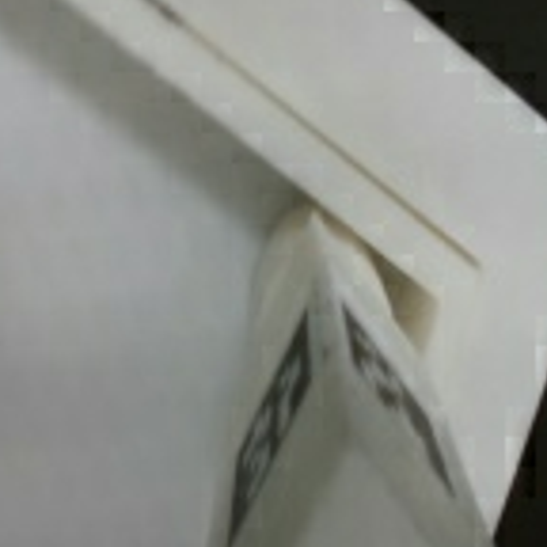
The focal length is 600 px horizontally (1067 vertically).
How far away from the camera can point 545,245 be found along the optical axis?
129 millimetres

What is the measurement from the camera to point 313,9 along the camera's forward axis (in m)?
0.121

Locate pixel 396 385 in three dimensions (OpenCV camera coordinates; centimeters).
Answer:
(2.0, 1.0, 9.6)

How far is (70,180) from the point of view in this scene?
154 millimetres

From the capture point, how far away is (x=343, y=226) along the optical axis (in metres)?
0.133

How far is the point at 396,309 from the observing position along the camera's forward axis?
13.9cm

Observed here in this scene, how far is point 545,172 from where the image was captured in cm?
12.7

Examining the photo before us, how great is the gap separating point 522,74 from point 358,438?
0.359ft

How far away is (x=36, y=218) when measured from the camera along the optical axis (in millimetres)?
155

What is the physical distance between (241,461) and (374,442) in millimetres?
39

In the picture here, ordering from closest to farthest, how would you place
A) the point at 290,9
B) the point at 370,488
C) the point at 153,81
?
the point at 370,488 < the point at 290,9 < the point at 153,81

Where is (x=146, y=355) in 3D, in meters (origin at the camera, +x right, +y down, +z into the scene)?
(-0.034, 0.012, 0.160)

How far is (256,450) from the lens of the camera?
0.096m

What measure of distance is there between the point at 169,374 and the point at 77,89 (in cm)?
4.6

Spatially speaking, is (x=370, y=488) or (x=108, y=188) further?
(x=108, y=188)

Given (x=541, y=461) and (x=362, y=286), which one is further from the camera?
(x=541, y=461)

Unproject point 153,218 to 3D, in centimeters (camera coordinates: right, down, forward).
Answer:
(-3.1, -0.8, 15.5)

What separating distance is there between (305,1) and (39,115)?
2.81 inches

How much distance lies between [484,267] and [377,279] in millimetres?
23

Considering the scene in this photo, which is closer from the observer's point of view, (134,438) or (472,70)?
(472,70)

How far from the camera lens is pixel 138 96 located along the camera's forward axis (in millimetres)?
151

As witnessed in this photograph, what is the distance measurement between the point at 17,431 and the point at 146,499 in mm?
35

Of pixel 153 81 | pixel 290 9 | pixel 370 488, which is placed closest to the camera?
pixel 370 488
